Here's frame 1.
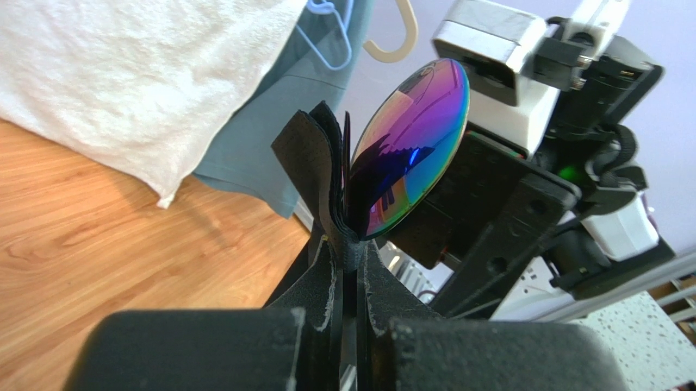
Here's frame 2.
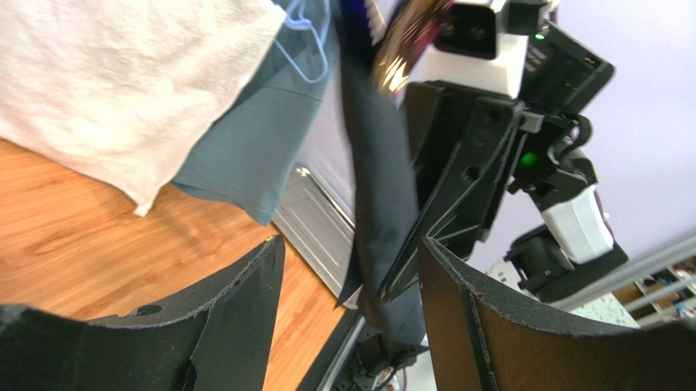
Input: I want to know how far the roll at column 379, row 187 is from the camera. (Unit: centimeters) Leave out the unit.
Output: 14.7
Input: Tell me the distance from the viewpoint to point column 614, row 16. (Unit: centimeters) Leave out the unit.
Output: 63.2
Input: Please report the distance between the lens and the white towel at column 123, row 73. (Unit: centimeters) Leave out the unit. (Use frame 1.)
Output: 40.3
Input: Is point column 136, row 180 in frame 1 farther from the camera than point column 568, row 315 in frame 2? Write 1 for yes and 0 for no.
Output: 1
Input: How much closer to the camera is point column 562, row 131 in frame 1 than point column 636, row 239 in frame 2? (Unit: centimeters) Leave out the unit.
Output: 52.5
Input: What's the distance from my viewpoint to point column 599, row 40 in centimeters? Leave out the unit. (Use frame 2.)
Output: 64.8
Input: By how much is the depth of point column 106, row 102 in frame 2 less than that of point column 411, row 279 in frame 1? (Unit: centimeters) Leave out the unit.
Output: 45.9
